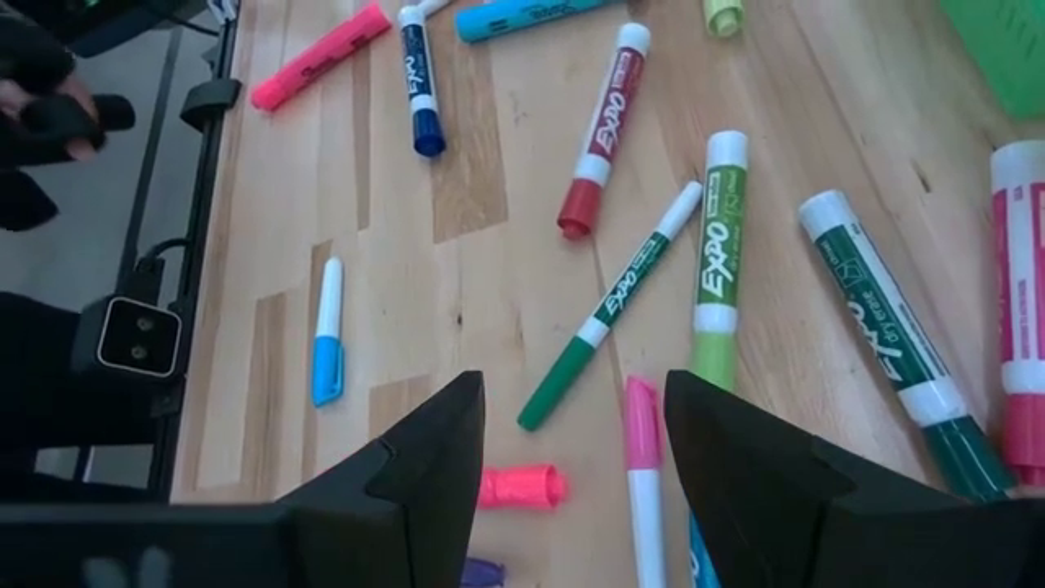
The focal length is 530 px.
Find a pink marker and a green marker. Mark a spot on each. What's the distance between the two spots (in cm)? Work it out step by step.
Pink marker: at (1018, 160), depth ≈ 18.8 cm
Green marker: at (585, 342), depth ≈ 23.3 cm
Gap across the image ≈ 16.4 cm
Depth gap = 23.3 - 18.8 = 4.5 cm
Distance = sqrt(gap across the image^2 + depth gap^2) = sqrt(16.4^2 + 4.5^2) = 17.0 cm
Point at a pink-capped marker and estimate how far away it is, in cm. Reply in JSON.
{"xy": [640, 418], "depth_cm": 21.3}
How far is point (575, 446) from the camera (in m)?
0.228
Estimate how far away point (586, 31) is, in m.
0.306
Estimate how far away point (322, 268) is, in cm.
32.0
